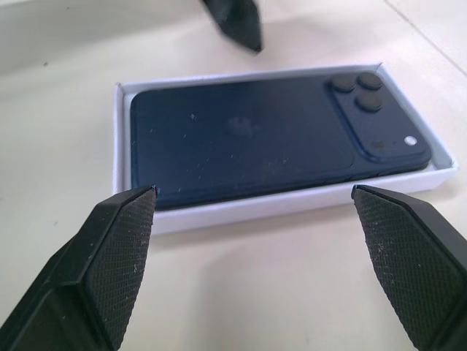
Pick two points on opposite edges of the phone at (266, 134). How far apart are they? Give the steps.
Actual span ≈ 16.8 cm
Endpoints: (130, 153), (408, 116)
Span in pixels = sqrt((408 - 130)^2 + (153 - 116)^2) = 280 px
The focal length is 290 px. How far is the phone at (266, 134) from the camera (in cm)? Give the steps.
Depth = focal length * actual span / span in pixels = 290 * 16.8 / 280 = 17.4 cm
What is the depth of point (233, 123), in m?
0.166
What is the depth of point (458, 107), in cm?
22.0
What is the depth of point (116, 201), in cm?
7.8
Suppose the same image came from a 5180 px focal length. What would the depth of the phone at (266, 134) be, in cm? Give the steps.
Depth = focal length * actual span / span in pixels = 5180 * 16.8 / 280 = 310.8 cm
